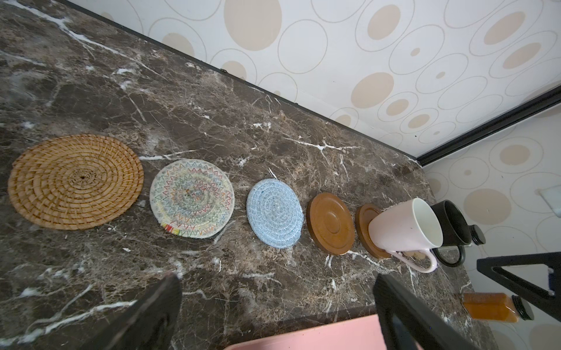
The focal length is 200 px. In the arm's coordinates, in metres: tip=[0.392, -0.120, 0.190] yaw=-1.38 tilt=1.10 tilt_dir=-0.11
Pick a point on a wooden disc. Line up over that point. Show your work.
Wooden disc: at (328, 214)
Spot straight below the gripper: (198, 299)
Gap right in the image ≈ 0.210 m
Gap up in the image ≈ 0.131 m
Image right, in the arm's axes = (cos(yaw), sin(yaw)) = (cos(-1.38), sin(-1.38)) = (0.190, -0.982)
Image up, in the arm's axes = (-sin(yaw), cos(yaw)) = (0.982, 0.190)
Move = gap right × image right + gap up × image up = 0.210 × (0.190, -0.982) + 0.131 × (0.982, 0.190) = (0.169, -0.181) m
Goal = tip + move = (0.392, -0.120) + (0.169, -0.181) = (0.561, -0.301) m
Distance to move = √(0.169² + (-0.181)²) = 0.248 m
Lined up to begin with (within 0.02 m)? 0.248 ≥ 0.02, so no
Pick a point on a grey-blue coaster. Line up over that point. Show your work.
Grey-blue coaster: at (275, 215)
Spot straight below the gripper: (198, 299)
Gap right in the image ≈ 0.096 m
Gap up in the image ≈ 0.109 m
Image right, in the arm's axes = (cos(yaw), sin(yaw)) = (cos(-1.38), sin(-1.38)) = (0.190, -0.982)
Image up, in the arm's axes = (-sin(yaw), cos(yaw)) = (0.982, 0.190)
Move = gap right × image right + gap up × image up = 0.096 × (0.190, -0.982) + 0.109 × (0.982, 0.190) = (0.125, -0.074) m
Goal = tip + move = (0.392, -0.120) + (0.125, -0.074) = (0.517, -0.194) m
Distance to move = √(0.125² + (-0.074)²) = 0.145 m
Lined up to begin with (within 0.02 m)? 0.145 ≥ 0.02, so no
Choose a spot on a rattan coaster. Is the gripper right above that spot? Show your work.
Rattan coaster: at (76, 178)
Spot straight below the gripper: (198, 299)
Gap right in the image ≈ -0.149 m
Gap up in the image ≈ 0.105 m
Image right, in the arm's axes = (cos(yaw), sin(yaw)) = (cos(-1.38), sin(-1.38)) = (0.190, -0.982)
Image up, in the arm's axes = (-sin(yaw), cos(yaw)) = (0.982, 0.190)
Move = gap right × image right + gap up × image up = -0.149 × (0.190, -0.982) + 0.105 × (0.982, 0.190) = (0.075, 0.166) m
Goal = tip + move = (0.392, -0.120) + (0.075, 0.166) = (0.467, 0.046) m
Distance to move = √(0.075² + 0.166²) = 0.182 m
Lined up (within 0.02 m)? 0.182 ≥ 0.02, so no
